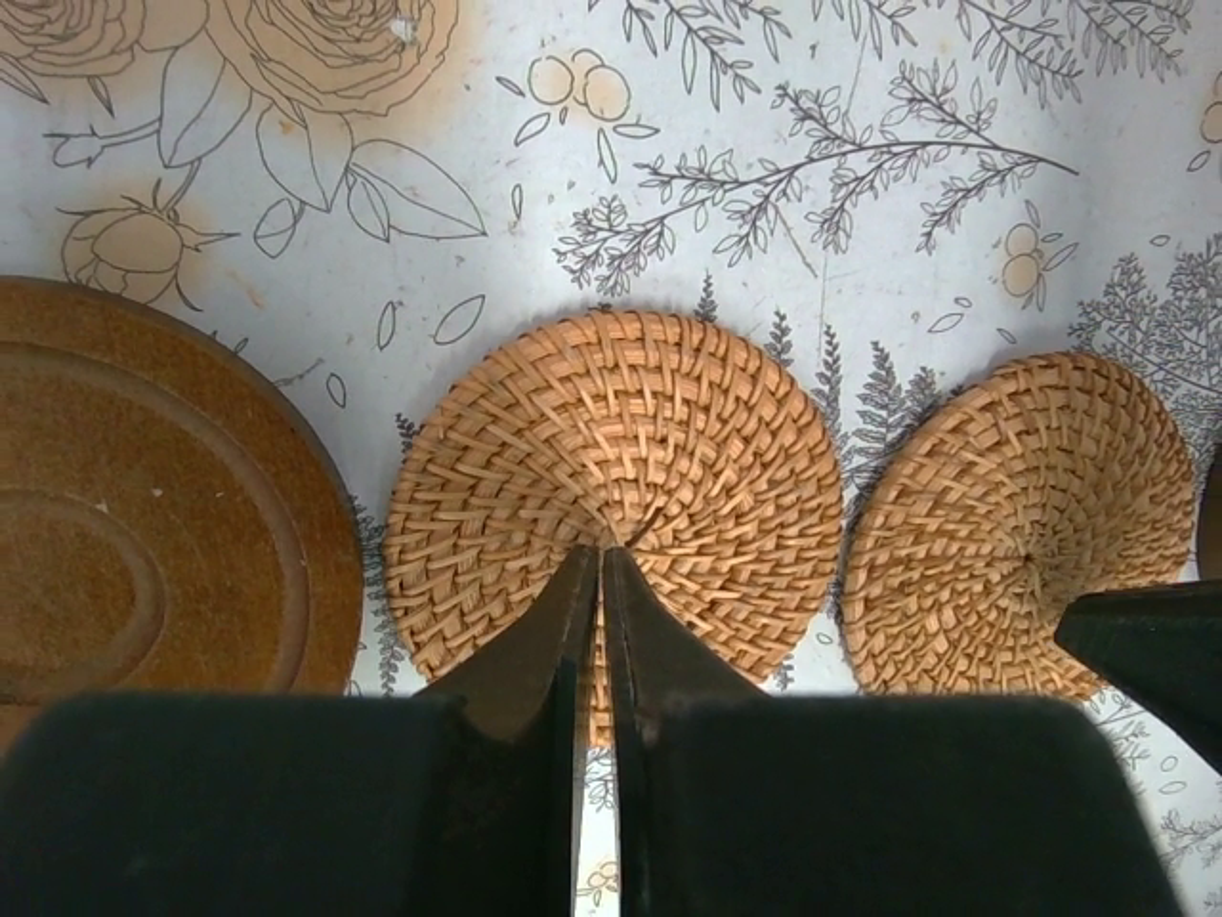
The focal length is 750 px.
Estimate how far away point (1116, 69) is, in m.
0.163
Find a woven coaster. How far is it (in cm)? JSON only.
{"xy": [646, 430], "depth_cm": 15.0}
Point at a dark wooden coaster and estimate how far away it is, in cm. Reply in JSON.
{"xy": [180, 553], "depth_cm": 13.0}
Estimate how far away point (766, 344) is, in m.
0.158
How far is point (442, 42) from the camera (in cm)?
12.6
